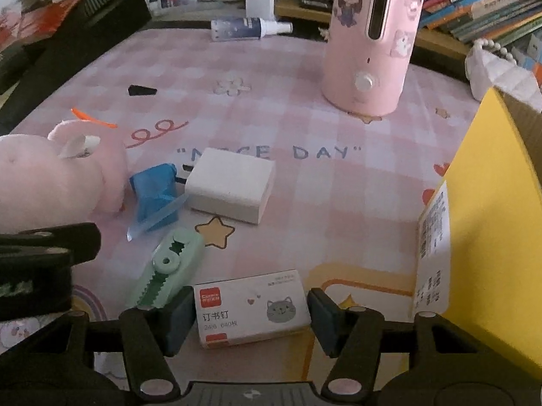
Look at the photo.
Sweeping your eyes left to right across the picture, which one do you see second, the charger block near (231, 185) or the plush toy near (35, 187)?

the charger block

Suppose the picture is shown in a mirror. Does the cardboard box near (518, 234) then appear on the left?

yes

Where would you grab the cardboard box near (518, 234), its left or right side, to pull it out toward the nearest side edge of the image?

right

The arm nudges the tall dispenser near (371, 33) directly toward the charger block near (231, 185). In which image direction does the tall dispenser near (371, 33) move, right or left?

left

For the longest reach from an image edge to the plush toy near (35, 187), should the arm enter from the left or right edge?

right

